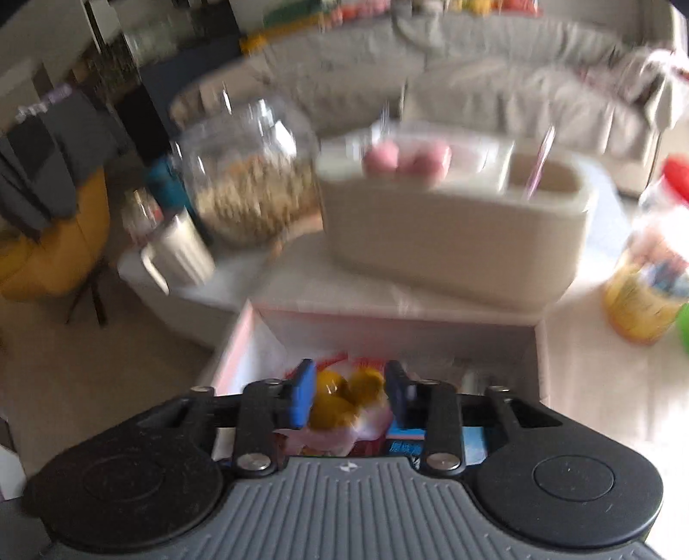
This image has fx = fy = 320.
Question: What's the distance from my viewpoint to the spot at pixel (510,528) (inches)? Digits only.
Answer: 1.5

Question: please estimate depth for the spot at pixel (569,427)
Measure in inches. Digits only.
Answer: 2.4

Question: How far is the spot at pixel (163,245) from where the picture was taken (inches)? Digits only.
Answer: 19.1

